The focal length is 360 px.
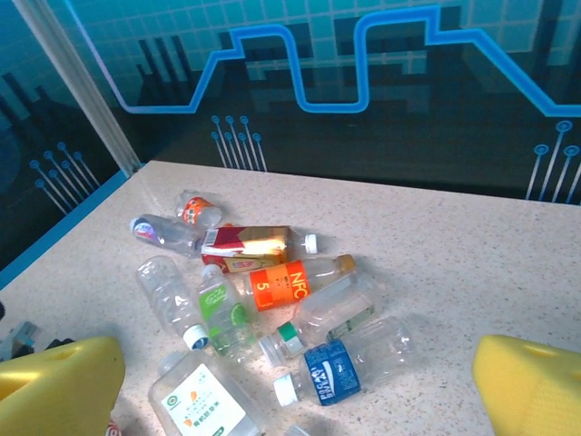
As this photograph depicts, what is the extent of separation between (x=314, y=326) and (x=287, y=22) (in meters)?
0.46

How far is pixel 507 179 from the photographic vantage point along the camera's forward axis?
578 millimetres

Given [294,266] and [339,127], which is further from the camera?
[339,127]

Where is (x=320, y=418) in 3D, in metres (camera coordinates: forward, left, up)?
(0.400, -0.033, -0.222)

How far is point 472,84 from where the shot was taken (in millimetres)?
507

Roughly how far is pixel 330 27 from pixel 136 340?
0.56m

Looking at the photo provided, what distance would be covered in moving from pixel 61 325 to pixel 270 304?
1.226ft

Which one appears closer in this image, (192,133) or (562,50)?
(562,50)

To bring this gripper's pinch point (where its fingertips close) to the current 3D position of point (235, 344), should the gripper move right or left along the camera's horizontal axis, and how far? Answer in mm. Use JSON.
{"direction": "left", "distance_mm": 71}

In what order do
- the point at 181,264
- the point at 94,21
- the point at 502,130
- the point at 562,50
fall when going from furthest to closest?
the point at 94,21 > the point at 181,264 > the point at 502,130 > the point at 562,50

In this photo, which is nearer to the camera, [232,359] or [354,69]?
[232,359]

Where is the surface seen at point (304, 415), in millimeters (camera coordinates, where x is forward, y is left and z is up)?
(405, -15, -222)

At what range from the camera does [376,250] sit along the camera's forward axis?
1.846 feet

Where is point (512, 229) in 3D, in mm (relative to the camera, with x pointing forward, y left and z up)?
(537, -336, -12)

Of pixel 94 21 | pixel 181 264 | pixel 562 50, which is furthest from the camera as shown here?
pixel 94 21

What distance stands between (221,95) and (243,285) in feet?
1.34

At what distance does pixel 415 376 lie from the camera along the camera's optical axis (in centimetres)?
41.1

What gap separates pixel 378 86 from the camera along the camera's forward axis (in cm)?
56.7

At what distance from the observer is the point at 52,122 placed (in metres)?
0.80

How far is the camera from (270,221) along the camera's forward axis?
668 mm

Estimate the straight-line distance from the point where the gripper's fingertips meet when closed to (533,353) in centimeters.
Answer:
5.4

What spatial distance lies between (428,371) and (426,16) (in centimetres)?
45.7

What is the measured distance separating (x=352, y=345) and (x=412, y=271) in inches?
7.09

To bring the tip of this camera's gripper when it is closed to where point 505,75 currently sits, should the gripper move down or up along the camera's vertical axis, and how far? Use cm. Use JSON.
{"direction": "up", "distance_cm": 23.5}

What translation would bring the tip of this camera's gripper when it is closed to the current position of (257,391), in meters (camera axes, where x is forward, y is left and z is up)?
(0.344, 0.044, -0.176)

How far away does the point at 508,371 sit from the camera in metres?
0.08

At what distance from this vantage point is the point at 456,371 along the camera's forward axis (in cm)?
40.6
